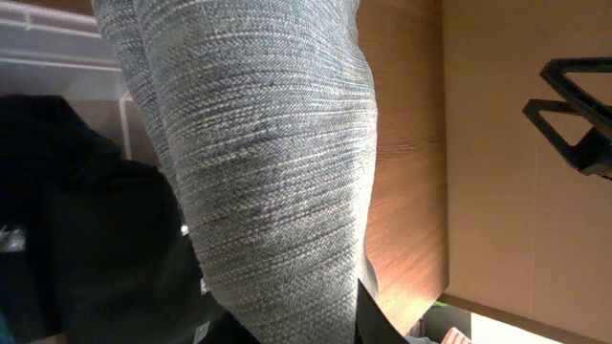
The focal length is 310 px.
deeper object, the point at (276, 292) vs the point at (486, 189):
the point at (486, 189)
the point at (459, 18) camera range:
687 millimeters
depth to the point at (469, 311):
787 millimeters
